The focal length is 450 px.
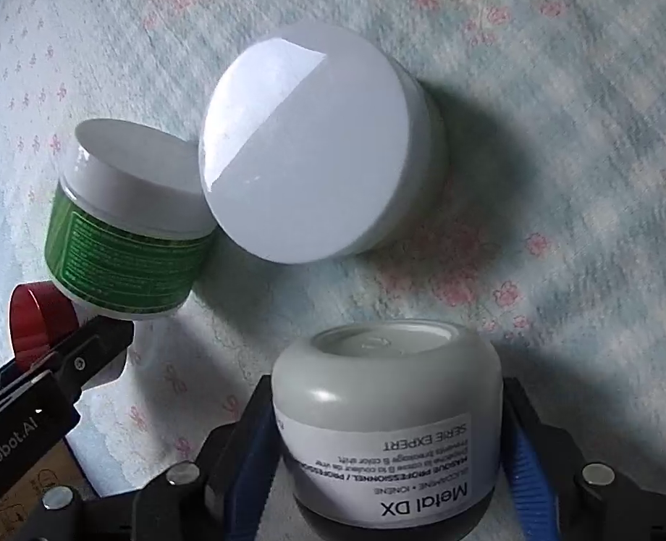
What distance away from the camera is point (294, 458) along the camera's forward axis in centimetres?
9.2

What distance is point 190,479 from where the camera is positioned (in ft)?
0.247

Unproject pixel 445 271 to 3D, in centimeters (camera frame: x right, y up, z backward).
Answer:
(3.4, 0.0, -13.3)

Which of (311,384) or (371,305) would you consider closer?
(311,384)

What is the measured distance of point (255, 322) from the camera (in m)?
0.173

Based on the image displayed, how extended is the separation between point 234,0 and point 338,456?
0.183 m

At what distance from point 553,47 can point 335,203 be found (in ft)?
0.266

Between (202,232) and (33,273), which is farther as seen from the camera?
(33,273)

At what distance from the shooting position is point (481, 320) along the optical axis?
0.128 metres

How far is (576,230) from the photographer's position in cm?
11.1

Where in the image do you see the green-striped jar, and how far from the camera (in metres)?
(126, 244), 0.134 metres

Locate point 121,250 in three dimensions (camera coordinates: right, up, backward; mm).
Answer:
(-70, 7, -135)

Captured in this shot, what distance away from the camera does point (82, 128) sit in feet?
0.457

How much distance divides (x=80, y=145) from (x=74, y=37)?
19.0 cm

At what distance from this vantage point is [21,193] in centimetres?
27.5

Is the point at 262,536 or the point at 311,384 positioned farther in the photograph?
the point at 262,536

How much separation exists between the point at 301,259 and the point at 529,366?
2.88 inches

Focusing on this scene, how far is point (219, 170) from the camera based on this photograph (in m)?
0.125
